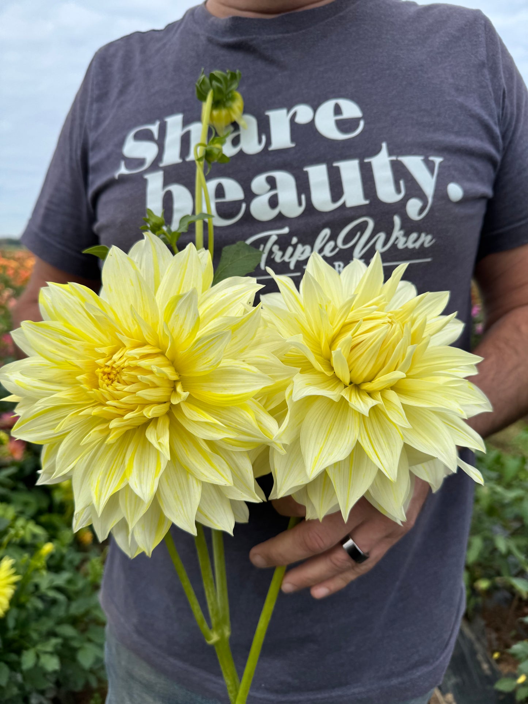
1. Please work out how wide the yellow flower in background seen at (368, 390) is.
Approximately 210 mm.
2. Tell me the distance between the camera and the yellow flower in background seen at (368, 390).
Somewhere near 570 mm.
